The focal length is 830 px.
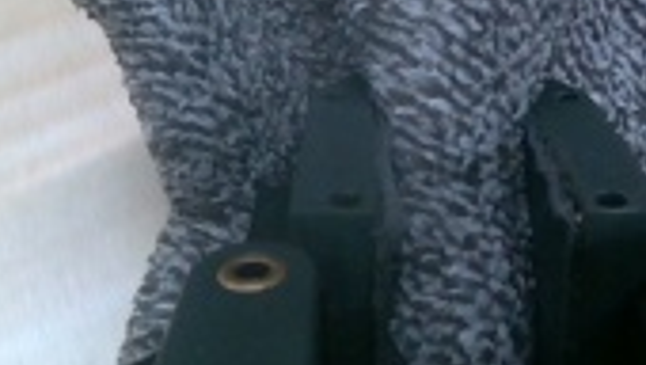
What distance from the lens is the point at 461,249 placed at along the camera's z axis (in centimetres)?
8.5

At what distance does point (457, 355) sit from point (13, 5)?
0.502 ft

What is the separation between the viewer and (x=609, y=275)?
73 mm

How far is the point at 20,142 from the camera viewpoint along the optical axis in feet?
0.611

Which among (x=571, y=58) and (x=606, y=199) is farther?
(x=571, y=58)

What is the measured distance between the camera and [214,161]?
0.096m

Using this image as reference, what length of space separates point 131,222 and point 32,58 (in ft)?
0.149

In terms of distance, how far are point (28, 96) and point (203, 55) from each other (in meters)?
0.109

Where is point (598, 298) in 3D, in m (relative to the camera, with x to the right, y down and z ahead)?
(0.025, 0.010, 0.074)

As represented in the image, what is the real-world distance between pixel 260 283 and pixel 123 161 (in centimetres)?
12.5

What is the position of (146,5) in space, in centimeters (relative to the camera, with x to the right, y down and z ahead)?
(-2.0, -2.0, 9.2)

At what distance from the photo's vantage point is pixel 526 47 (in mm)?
89

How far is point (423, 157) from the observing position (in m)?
0.086

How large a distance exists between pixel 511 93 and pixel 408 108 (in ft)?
0.038

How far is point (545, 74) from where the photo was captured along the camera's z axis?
0.305ft

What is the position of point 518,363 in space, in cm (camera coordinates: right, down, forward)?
(2.0, 1.8, 8.4)

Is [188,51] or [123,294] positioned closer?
[188,51]

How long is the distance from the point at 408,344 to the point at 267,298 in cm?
2.2

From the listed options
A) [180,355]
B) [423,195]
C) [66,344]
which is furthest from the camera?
[66,344]

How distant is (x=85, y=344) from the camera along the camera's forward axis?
17.6 cm

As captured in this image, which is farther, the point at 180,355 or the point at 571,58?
the point at 571,58

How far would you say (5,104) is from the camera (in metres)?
0.188

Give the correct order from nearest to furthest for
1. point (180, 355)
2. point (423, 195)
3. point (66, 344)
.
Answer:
point (180, 355) < point (423, 195) < point (66, 344)
